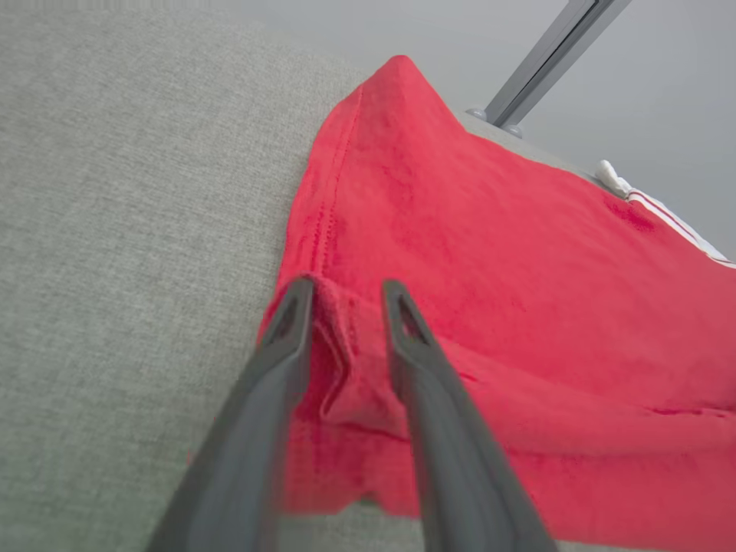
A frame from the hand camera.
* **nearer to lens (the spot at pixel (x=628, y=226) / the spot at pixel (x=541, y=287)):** The spot at pixel (x=541, y=287)
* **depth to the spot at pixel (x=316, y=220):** 15cm
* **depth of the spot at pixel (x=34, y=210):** 12cm
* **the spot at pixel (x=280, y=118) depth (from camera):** 19cm
